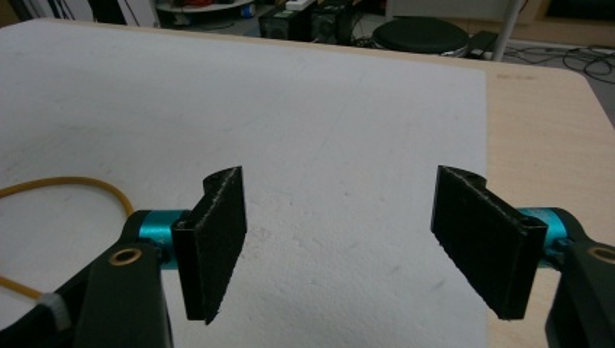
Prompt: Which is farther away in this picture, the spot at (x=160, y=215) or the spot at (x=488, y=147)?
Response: The spot at (x=488, y=147).

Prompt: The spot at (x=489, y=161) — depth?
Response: 247 mm.

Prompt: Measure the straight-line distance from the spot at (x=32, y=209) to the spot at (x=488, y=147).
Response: 344 mm.

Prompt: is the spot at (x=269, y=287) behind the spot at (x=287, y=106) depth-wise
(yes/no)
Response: No.

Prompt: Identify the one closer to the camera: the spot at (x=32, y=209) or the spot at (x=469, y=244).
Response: The spot at (x=469, y=244).

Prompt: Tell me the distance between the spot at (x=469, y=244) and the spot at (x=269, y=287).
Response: 109 mm.

